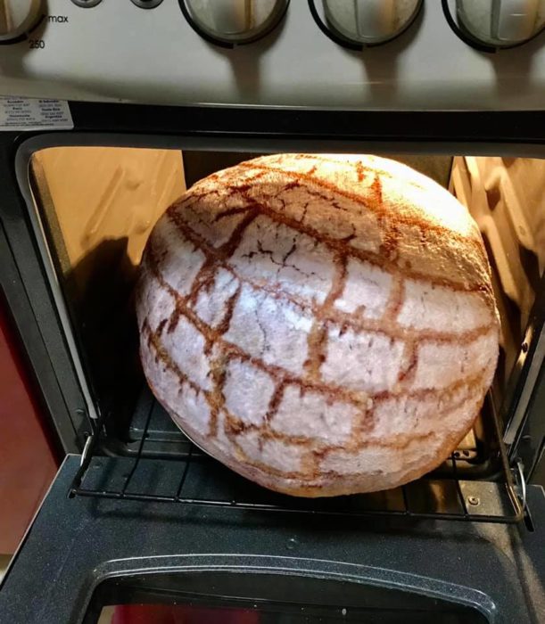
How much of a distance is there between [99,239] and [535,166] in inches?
23.2

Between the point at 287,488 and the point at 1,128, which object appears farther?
the point at 287,488

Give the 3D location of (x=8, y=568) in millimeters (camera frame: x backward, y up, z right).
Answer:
(-747, -313, -322)

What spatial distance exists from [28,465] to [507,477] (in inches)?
27.2

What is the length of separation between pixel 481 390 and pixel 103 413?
1.66ft

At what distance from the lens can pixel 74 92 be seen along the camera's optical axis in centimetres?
49

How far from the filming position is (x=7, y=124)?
1.88 feet

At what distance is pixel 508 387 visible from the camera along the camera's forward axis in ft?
2.62

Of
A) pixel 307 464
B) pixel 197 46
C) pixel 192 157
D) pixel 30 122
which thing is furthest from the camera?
pixel 192 157

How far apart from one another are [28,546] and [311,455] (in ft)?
1.26

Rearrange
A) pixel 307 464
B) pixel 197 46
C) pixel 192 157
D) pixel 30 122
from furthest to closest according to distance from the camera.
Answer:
pixel 192 157, pixel 307 464, pixel 30 122, pixel 197 46

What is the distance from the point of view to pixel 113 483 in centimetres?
84

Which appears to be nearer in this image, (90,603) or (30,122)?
(30,122)

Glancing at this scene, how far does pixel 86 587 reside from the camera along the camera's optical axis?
0.72 meters

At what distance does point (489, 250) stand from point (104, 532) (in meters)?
0.72

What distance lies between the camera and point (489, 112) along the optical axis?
52 centimetres

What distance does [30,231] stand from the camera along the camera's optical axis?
0.67m

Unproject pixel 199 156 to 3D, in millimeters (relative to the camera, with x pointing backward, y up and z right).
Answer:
(-1156, 294, -138)

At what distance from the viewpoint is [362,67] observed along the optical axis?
1.49 ft

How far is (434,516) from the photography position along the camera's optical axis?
0.76 m

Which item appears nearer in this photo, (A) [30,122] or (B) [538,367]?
(A) [30,122]

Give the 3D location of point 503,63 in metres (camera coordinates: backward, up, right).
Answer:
(-0.45, 0.18, 0.17)

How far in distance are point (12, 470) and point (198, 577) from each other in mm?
373
